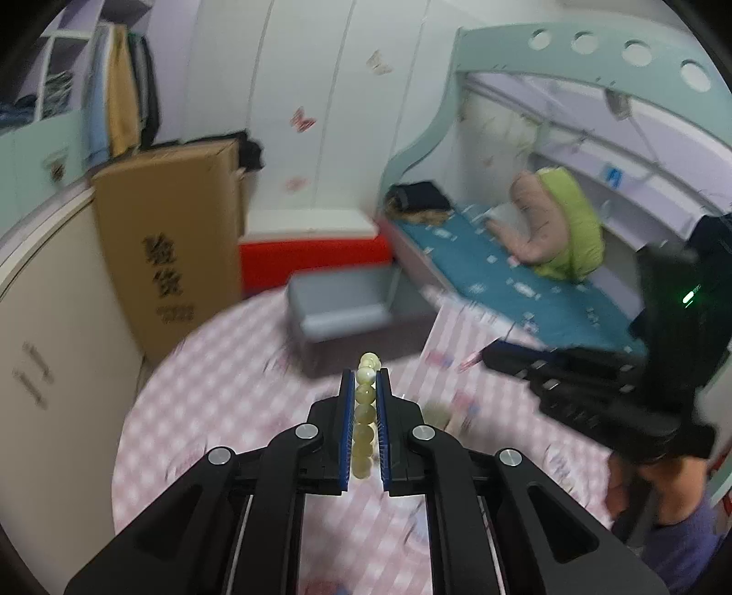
please estimate depth for pixel [184, 218]
Answer:
roughly 25.7 in
Say whether pixel [539, 174] is located less than 20 in from the camera that shot this. (Y/N)
Answer:
N
How much greater is the camera distance to pixel [200, 155] than to pixel [183, 386]?
Answer:
roughly 12.9 in
Compute the depth of pixel [406, 387] in camera coordinates.
Answer:
roughly 11.5 in
